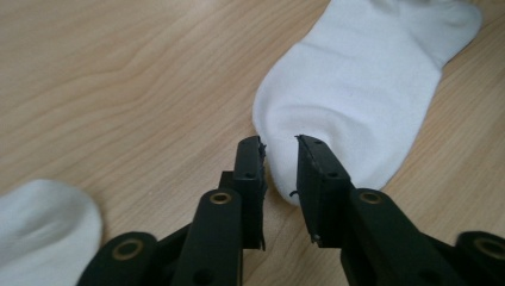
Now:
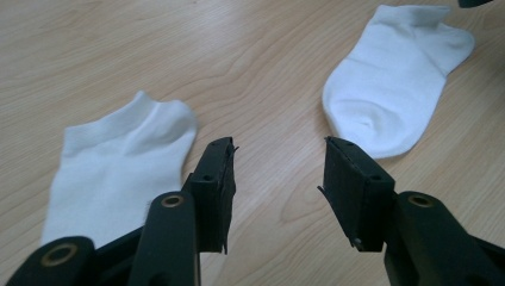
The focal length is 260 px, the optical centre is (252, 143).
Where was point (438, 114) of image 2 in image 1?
[429, 126]
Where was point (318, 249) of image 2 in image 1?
out of view
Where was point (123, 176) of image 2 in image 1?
out of view
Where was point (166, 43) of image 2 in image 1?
[45, 23]
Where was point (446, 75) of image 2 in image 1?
[441, 67]
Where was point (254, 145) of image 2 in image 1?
[146, 180]
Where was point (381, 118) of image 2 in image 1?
[344, 134]
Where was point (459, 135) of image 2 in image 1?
[459, 157]
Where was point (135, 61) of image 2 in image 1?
out of view
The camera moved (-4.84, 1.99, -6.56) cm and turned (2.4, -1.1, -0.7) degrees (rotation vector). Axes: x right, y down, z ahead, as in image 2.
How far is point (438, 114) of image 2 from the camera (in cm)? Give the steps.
Match in image 1: (429, 126)
Lens distortion: small
Corrected for the turn = (429, 126) rotated by (-2.4, 1.1, 0.7) degrees = (436, 139)
Disparity in y = 139 - 114 = 25 px
Pixels from centre = 139 - 143 = -4 px
Depth = (focal length * move down - pixels from centre * move ahead) / disparity = (260 * 1.99 - (-4) * (-6.56)) / 25 = (517.4 - 26.24) / 25 = 491.16 / 25 = 19.6 cm
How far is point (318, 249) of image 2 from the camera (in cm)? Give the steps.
Match in image 1: out of view, so can't triangulate
Estimated depth: about 15.5 cm
